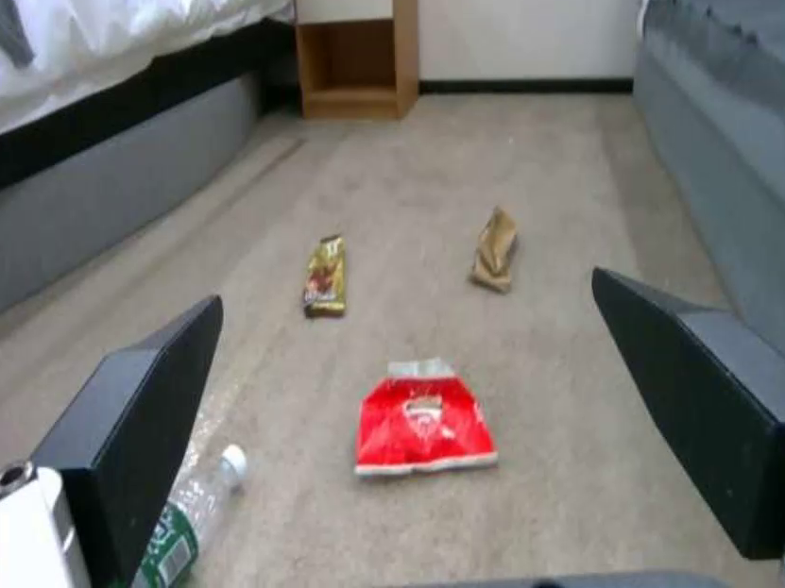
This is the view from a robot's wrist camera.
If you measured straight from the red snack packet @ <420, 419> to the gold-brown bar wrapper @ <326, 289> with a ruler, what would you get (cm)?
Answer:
Around 33.6 centimeters
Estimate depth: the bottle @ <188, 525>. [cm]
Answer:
Around 45.8 centimeters
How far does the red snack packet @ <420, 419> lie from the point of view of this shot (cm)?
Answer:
Around 55.1 centimeters
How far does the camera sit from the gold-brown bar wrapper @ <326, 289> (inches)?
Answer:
Around 33.1 inches
